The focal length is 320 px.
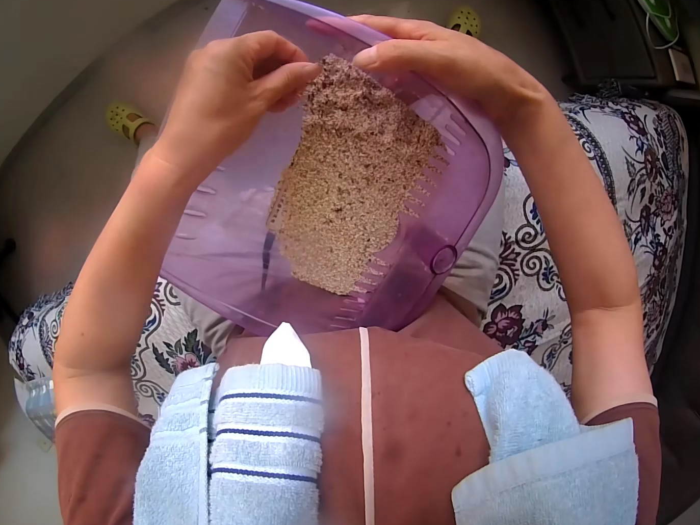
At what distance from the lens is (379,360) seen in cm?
19.9

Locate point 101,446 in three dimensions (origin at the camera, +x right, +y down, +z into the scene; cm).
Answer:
(-16.2, 12.5, 13.3)

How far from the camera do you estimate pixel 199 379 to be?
0.190 metres

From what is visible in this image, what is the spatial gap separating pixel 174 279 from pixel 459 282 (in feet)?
1.043

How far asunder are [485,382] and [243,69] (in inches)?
9.28

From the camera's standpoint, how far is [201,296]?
246 mm

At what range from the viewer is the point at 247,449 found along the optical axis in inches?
5.03

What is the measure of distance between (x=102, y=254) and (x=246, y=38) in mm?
168

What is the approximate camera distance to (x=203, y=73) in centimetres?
13.9

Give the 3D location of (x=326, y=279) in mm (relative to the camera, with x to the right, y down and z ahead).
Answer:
(-23, 16, 307)

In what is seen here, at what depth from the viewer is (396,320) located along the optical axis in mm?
266

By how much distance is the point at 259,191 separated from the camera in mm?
263

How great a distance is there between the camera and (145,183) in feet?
0.509

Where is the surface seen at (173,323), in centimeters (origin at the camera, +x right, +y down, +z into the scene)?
(-30.6, 10.5, 47.9)

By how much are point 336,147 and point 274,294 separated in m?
0.177

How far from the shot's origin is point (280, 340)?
0.685ft

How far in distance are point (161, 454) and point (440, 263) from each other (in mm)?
253
